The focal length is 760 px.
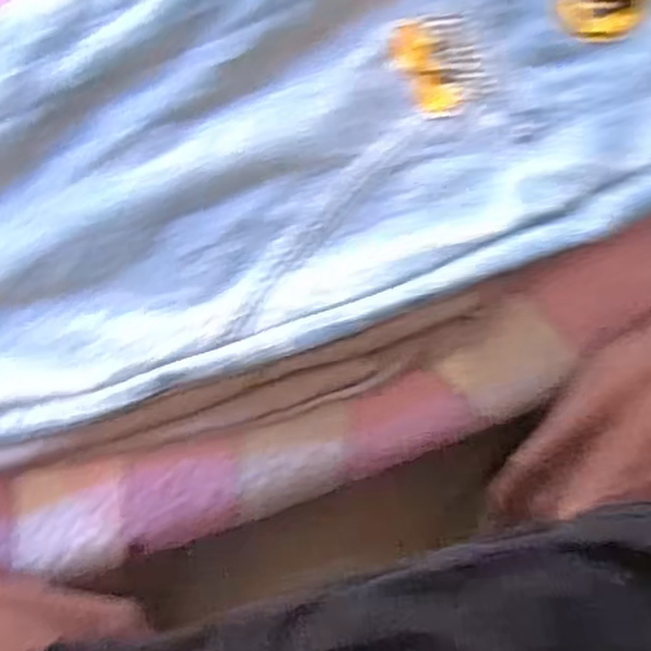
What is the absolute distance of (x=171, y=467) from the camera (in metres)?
0.463

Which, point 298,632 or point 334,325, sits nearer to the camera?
point 298,632

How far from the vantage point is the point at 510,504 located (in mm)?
462

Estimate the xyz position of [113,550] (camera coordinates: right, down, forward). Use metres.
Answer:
(-0.137, 0.145, 0.474)

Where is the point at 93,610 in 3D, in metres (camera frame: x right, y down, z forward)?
(-0.144, 0.176, 0.454)

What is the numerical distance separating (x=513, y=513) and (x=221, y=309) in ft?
0.676

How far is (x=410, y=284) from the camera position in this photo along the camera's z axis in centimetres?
44.6

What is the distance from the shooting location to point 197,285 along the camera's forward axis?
447mm

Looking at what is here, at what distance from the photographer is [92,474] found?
1.507 feet

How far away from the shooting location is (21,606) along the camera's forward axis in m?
0.423

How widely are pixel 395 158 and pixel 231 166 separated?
0.320ft

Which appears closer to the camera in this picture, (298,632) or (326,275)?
(298,632)

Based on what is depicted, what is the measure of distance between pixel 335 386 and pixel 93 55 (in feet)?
0.795

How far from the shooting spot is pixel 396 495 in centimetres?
77.0

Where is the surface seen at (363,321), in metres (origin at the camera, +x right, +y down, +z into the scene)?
(0.019, -0.002, 0.444)

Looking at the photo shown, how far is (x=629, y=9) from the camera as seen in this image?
0.468 metres

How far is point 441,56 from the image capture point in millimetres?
468

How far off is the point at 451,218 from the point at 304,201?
3.35 inches

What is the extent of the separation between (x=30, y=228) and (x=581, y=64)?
0.339 metres

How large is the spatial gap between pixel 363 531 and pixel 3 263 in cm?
47.6
